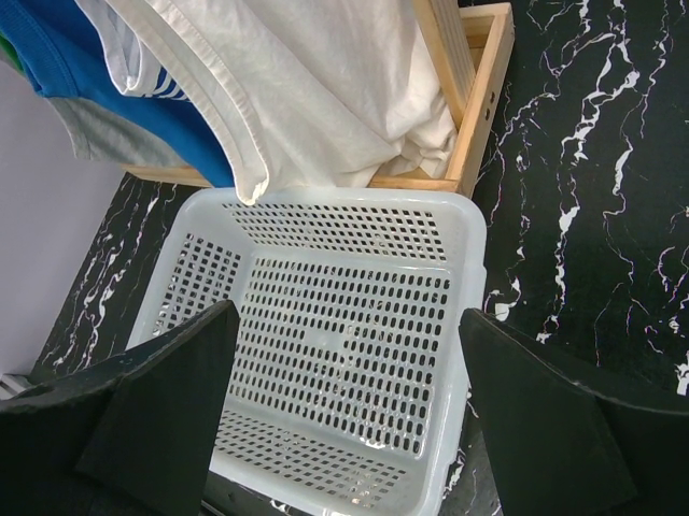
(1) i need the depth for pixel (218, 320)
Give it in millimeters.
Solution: 132 mm.
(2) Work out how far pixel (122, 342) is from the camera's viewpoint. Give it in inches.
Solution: 24.1 in.
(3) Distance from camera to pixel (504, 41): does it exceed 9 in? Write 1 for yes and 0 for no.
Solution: 1
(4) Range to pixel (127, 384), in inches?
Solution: 3.2 in.
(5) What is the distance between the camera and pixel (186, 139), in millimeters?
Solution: 423 mm.
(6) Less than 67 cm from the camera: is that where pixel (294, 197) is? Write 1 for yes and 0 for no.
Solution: 1
